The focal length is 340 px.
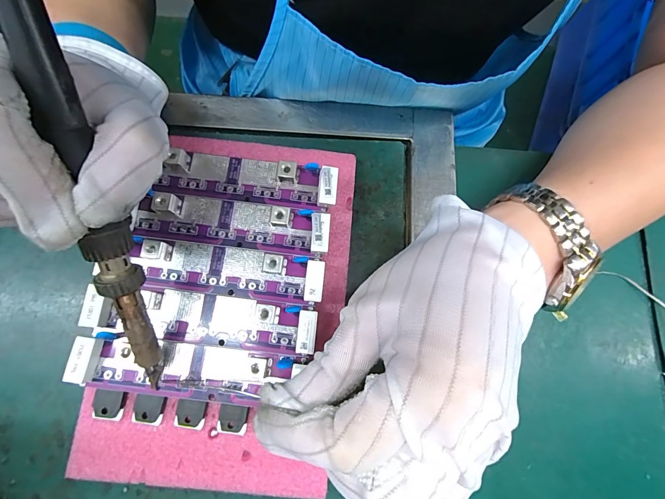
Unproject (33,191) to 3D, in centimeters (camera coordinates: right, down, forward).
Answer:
(-9.9, -1.9, 11.2)

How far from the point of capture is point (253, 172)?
20.5 centimetres

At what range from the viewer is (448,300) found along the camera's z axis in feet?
0.39

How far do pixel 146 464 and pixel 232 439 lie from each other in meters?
0.05

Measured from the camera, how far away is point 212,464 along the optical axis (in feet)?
0.59

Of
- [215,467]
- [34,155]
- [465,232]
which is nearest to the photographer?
[34,155]

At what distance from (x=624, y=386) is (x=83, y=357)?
0.996 feet

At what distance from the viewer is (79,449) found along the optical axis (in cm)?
18.0

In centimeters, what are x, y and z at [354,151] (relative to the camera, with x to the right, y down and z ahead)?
(1.6, -6.8, 23.4)

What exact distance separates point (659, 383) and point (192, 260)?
0.28 meters

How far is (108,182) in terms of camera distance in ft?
0.40

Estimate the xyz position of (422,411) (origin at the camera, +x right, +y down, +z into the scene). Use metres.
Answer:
(0.028, 0.050, 0.106)

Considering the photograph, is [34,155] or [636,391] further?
[636,391]

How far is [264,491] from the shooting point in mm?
177

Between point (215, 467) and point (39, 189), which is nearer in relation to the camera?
point (39, 189)

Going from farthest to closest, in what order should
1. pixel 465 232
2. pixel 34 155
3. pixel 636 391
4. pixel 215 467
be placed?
pixel 636 391, pixel 215 467, pixel 465 232, pixel 34 155

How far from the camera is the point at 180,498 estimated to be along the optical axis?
0.19 m

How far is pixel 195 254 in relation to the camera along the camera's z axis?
7.67 inches

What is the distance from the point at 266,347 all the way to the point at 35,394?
14.1 centimetres

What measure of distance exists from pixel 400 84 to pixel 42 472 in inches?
11.47

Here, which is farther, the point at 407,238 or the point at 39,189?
the point at 407,238

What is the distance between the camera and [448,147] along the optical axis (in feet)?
0.76

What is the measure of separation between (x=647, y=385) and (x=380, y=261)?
17.4cm
